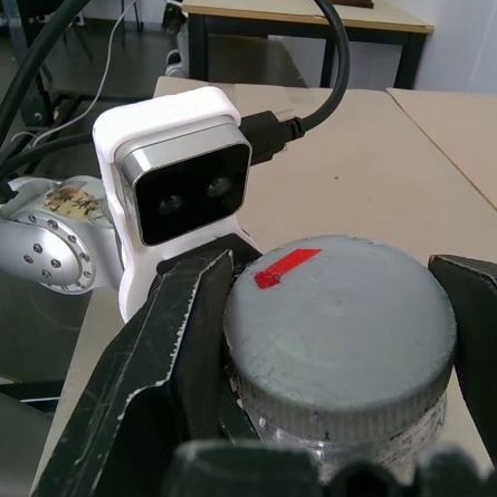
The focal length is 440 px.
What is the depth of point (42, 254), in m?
0.238
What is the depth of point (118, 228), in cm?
15.8
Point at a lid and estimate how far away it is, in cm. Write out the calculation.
Position in the image: (338, 319)
Edge pixels: (227, 338), (455, 338)
Size in pixels = 455 − 227 = 228 px
True size ≈ 4.3 cm
Distance from the camera = focal length × true size / size in pixels = 440 × 4.3 / 228 = 8.3 cm
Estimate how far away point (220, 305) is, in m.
0.091
